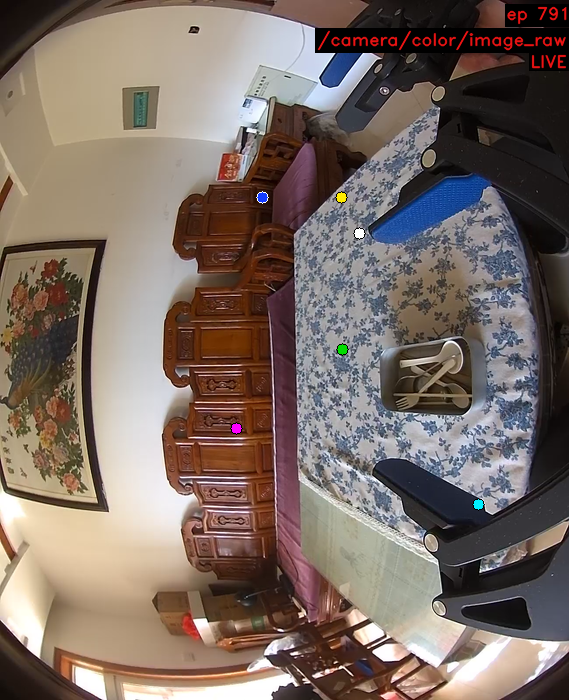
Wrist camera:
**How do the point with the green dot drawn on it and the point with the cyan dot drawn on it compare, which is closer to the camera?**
The point with the cyan dot drawn on it

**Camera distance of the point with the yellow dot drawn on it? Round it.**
Roughly 74 cm

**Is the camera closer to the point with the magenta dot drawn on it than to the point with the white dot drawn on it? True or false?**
False

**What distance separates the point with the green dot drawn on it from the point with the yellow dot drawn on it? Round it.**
Roughly 48 cm

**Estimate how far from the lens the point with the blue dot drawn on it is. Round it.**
Roughly 166 cm

